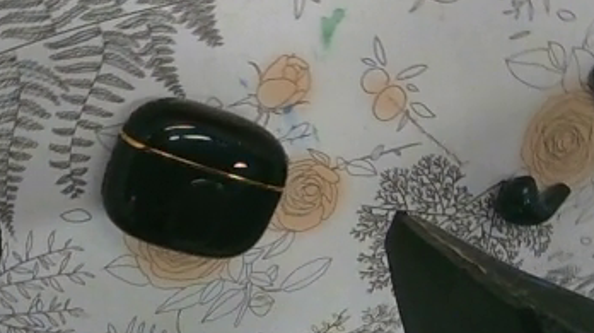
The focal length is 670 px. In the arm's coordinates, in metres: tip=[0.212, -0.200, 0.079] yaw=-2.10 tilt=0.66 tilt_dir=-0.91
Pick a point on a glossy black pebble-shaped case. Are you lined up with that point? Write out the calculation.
Glossy black pebble-shaped case: pixel (197, 175)
Where the gripper would land, going straight down: (154, 171)
Gap right in the image ≈ 0.013 m
Gap up in the image ≈ -0.002 m
Image right, in the arm's axes = (cos(yaw), sin(yaw)) = (cos(-2.10), sin(-2.10)) = (-0.505, -0.863)
Image up, in the arm's axes = (-sin(yaw), cos(yaw)) = (0.863, -0.505)
Move = gap right × image right + gap up × image up = 0.013 × (-0.505, -0.863) + (-0.002) × (0.863, -0.505) = (-0.008, -0.010) m
Target = tip + move = (0.212, -0.200) + (-0.008, -0.010) = (0.204, -0.210) m
Length of the move = √((-0.008)² + (-0.010)²) = 0.013 m
Lined up (within 0.02 m)? 0.013 < 0.02, so yes
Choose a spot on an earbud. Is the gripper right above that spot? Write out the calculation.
Earbud: pixel (523, 204)
Where the gripper would land, going straight down: (154, 171)
Gap right in the image ≈ 0.134 m
Gap up in the image ≈ -0.026 m
Image right, in the arm's axes = (cos(yaw), sin(yaw)) = (cos(-2.10), sin(-2.10)) = (-0.505, -0.863)
Image up, in the arm's axes = (-sin(yaw), cos(yaw)) = (0.863, -0.505)
Move = gap right × image right + gap up × image up = 0.134 × (-0.505, -0.863) + (-0.026) × (0.863, -0.505) = (-0.090, -0.103) m
Target = tip + move = (0.212, -0.200) + (-0.090, -0.103) = (0.122, -0.303) m
Length of the move = √((-0.090)² + (-0.103)²) = 0.137 m
Lined up (within 0.02 m)? 0.137 ≥ 0.02, so no
